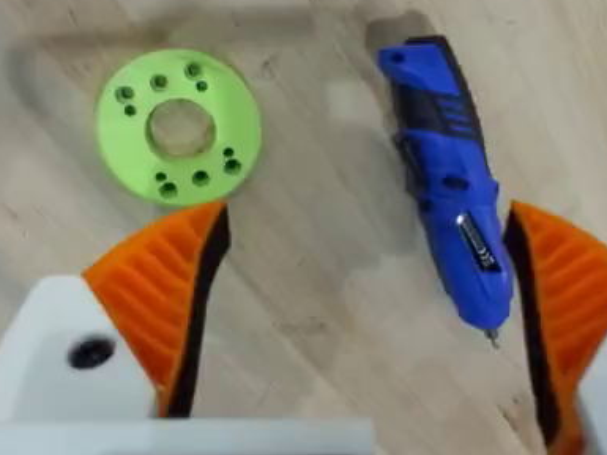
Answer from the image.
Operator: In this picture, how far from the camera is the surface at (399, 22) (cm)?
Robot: around 35.6 cm
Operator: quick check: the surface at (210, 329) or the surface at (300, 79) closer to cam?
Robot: the surface at (300, 79)
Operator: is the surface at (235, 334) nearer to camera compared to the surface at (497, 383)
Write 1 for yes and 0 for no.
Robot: 1
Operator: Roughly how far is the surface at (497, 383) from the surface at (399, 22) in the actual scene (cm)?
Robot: around 32.3 cm
